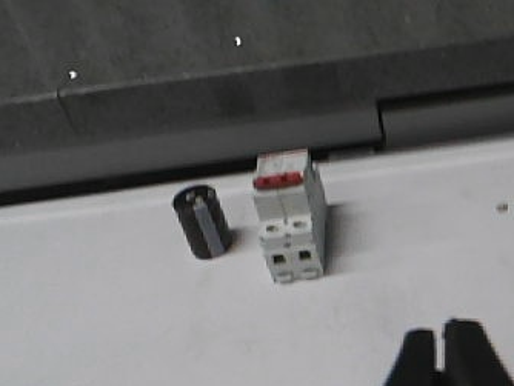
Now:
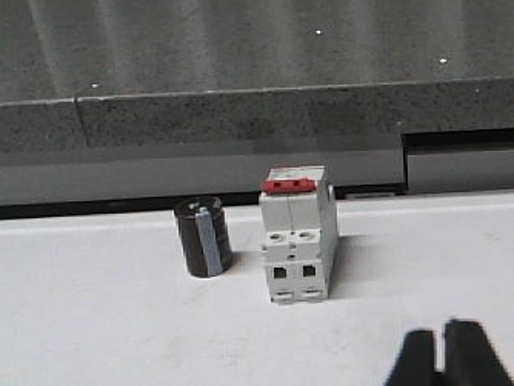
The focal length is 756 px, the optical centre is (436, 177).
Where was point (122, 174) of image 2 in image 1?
[113, 154]
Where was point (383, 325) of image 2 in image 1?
[377, 299]
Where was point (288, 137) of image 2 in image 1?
[267, 111]
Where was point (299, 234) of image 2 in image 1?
[292, 223]
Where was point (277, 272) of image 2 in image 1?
[276, 259]
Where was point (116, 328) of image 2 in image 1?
[139, 318]
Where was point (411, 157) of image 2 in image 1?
[386, 115]
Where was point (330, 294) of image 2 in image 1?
[325, 270]
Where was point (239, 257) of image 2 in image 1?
[237, 234]
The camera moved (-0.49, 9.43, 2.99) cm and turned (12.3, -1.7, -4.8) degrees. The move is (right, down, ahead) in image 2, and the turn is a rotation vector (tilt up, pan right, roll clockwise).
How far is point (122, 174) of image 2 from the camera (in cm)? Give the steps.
Match in image 1: (113, 154)
Lens distortion: small
With the camera's turn undone = (113, 154) rotated by (-12.3, 1.7, 4.8) degrees = (132, 291)
Disparity in y = 291 - 174 = 117 px
Pixels from centre = 291 - 177 = 114 px
Depth = (focal length × move down - pixels from centre × move ahead) / disparity = (756 × 9.43 - 114 × 2.99) / 117 = (7129.08 - 340.86) / 117 = 6788.22 / 117 = 58.0 cm
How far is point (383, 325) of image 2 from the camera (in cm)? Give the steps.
Match in image 1: (377, 299)
Lens distortion: small
With the camera's turn undone = (377, 299) rotated by (-12.3, 1.7, 4.8) degrees = (379, 469)
Disparity in y = 469 - 325 = 144 px
Pixels from centre = 469 - 177 = 292 px
Depth = (focal length × move down - pixels from centre × move ahead) / disparity = (756 × 9.43 - 292 × 2.99) / 144 = (7129.08 - 873.08) / 144 = 6256 / 144 = 43.4 cm
